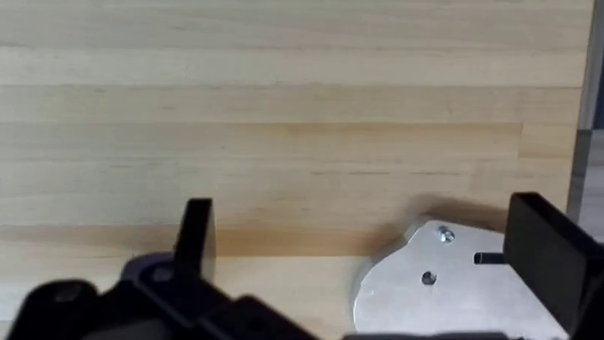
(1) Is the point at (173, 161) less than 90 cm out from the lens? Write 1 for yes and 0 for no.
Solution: 1
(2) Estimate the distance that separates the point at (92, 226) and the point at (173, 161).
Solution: around 10.1 cm
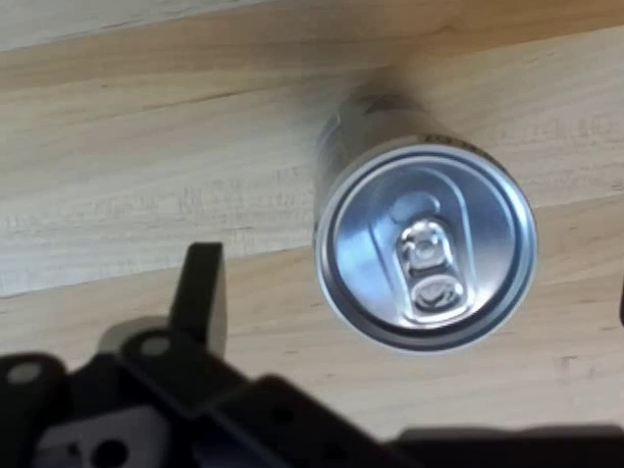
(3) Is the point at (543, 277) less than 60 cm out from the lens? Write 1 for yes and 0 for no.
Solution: 1
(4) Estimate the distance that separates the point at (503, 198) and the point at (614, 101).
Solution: around 14.2 cm
